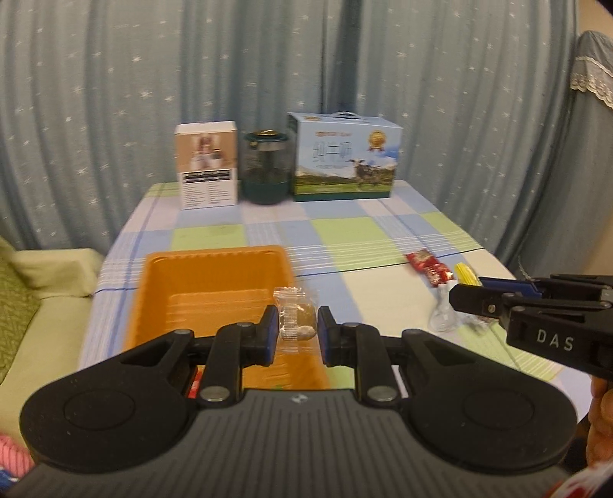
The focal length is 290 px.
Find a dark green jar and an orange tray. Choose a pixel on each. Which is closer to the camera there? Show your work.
Dark green jar: pixel (266, 168), depth ≈ 63.2 cm
Orange tray: pixel (184, 268), depth ≈ 40.2 cm
Comparison: 40.2 < 63.2
Answer: orange tray
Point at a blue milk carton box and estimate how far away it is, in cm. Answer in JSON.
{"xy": [345, 157], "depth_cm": 66.6}
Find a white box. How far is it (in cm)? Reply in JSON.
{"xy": [207, 164], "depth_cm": 59.4}
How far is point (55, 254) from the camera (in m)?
0.703
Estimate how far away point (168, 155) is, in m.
0.763
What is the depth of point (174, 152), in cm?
76.0
